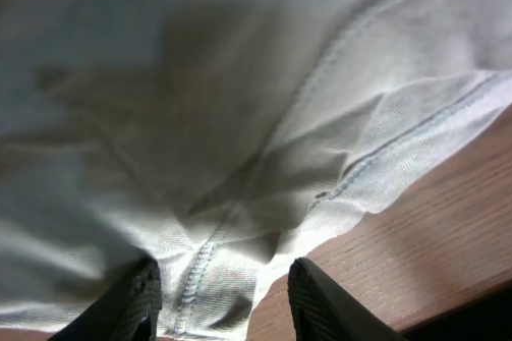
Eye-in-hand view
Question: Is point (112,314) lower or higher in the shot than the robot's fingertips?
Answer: lower

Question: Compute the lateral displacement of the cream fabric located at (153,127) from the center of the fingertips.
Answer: left by 0.5 in

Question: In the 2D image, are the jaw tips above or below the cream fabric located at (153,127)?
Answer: below

